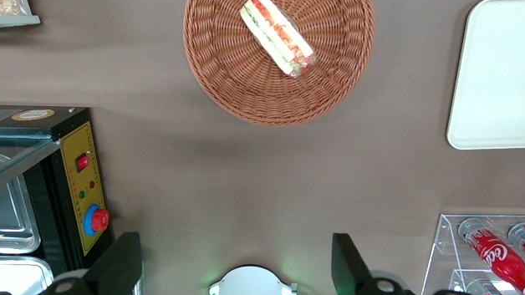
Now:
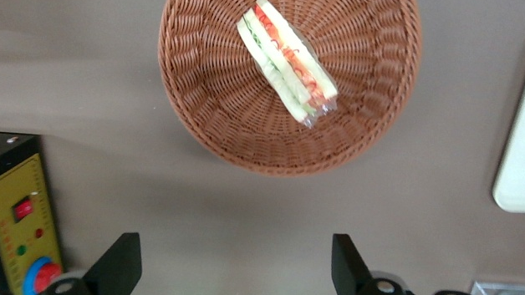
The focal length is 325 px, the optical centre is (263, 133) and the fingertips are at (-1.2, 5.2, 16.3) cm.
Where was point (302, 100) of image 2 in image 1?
[288, 59]
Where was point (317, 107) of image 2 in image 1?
[299, 63]
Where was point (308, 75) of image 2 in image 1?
[292, 41]
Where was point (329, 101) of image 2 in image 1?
[308, 58]
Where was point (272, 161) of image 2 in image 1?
[271, 115]
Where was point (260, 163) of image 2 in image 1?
[262, 116]
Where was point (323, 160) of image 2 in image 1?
[310, 111]
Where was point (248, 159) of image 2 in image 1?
[253, 113]
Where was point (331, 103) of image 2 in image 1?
[309, 59]
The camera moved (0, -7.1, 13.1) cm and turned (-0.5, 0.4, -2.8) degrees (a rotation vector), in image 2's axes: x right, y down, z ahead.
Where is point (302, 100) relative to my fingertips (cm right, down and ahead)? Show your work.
In image 1: (288, 59)
Lens distortion: small
Corrected for the turn = (288, 59) rotated by (0.5, -0.4, 2.8) degrees = (289, 57)
Shift in y = 57 - 100 = -43 px
Pixels from centre = 57 - 133 = -76 px
Depth = (focal length · move down - pixels from centre · move ahead) / shift = (325 · (-7.1) - (-76) · 13.1) / (-43) = (-2307.5 - (-995.6)) / (-43) = -1311.9 / (-43) = 30.5 cm
Right of the camera = (x - centre x) · depth / focal length = (302 - 263) · 30.5 / 325 = 3.7 cm
Down from the camera = (y - centre y) · depth / focal length = (100 - 133) · 30.5 / 325 = -3.1 cm
From the fingertips = (right, down, depth) - fingertips = (3.7, -3.1, 30.5) - (-1.2, 5.2, 16.3) = (4.9, -8.3, 14.2) cm
Would closing now pinch that exact spot? no
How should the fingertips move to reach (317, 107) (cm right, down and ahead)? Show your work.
In image 1: (299, 63)
Lens distortion: small
Corrected for the turn = (299, 63) rotated by (0.5, -0.4, 2.8) degrees = (300, 62)
Shift in y = 62 - 107 = -45 px
Pixels from centre = 62 - 133 = -71 px
Depth = (focal length · move down - pixels from centre · move ahead) / shift = (325 · (-7.1) - (-71) · 13.1) / (-45) = (-2307.5 - (-930.1)) / (-45) = -1377.4 / (-45) = 30.6 cm
Right of the camera = (x - centre x) · depth / focal length = (317 - 263) · 30.6 / 325 = 5.1 cm
Down from the camera = (y - centre y) · depth / focal length = (107 - 133) · 30.6 / 325 = -2.4 cm
From the fingertips = (right, down, depth) - fingertips = (5.1, -2.4, 30.6) - (-1.2, 5.2, 16.3) = (6.3, -7.6, 14.3) cm
Would closing now pinch that exact spot? no
